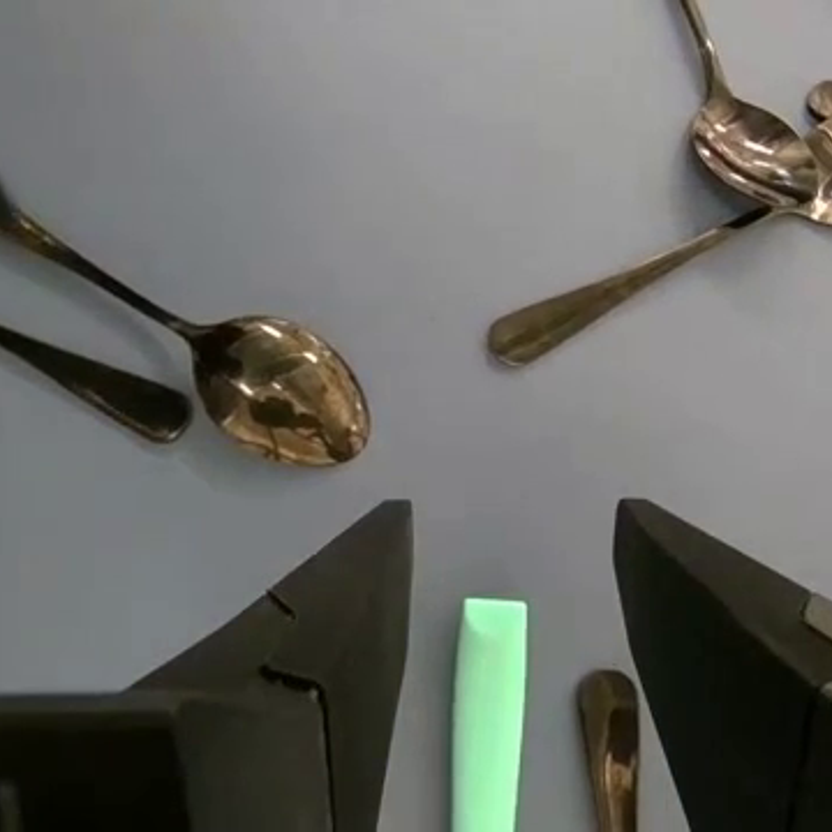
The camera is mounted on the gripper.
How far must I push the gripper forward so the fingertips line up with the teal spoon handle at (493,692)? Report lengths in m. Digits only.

0.074

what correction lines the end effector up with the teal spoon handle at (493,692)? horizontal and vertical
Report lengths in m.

left 0.002, then down 0.091

